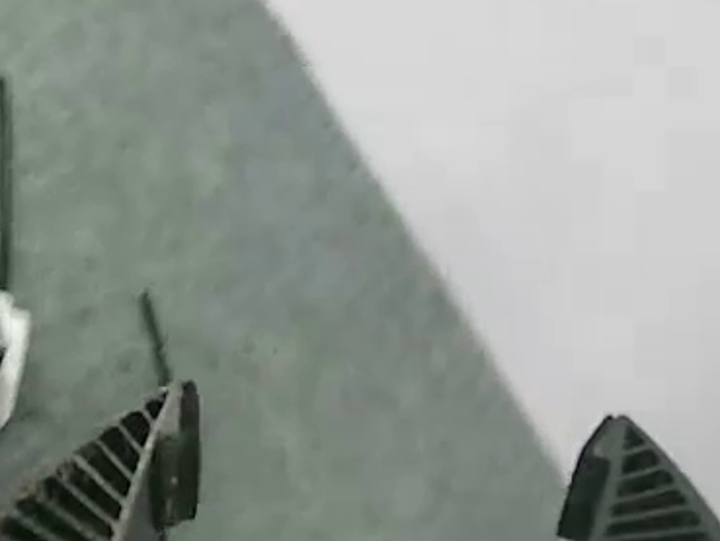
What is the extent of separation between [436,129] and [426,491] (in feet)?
0.68

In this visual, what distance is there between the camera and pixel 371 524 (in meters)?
0.45

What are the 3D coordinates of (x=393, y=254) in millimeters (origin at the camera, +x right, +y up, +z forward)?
(20, 10, 543)

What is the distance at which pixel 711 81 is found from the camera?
41.6cm

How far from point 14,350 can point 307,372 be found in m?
0.16

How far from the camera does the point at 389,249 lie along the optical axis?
0.54 meters

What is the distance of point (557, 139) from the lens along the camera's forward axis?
18.70 inches

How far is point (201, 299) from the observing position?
44.9 cm

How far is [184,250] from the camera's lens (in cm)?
45.4

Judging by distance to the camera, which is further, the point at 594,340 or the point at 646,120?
the point at 594,340

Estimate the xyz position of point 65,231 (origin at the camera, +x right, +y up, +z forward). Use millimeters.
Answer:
(-144, 19, 419)

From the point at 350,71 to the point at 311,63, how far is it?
32 mm

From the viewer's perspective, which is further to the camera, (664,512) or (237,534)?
(237,534)

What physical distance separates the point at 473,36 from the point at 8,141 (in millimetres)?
252

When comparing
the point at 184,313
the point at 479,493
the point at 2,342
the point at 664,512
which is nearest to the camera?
the point at 664,512

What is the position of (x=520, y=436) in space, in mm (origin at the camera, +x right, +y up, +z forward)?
(95, -99, 540)

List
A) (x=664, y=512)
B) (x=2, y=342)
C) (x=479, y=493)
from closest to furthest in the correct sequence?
(x=664, y=512) → (x=2, y=342) → (x=479, y=493)

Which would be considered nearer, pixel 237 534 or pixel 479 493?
pixel 237 534

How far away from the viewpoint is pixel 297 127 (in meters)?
0.54

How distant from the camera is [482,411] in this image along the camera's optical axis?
0.53m

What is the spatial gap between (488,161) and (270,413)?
0.19 metres

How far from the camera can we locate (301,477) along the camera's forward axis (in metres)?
0.44

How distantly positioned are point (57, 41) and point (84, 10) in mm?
31
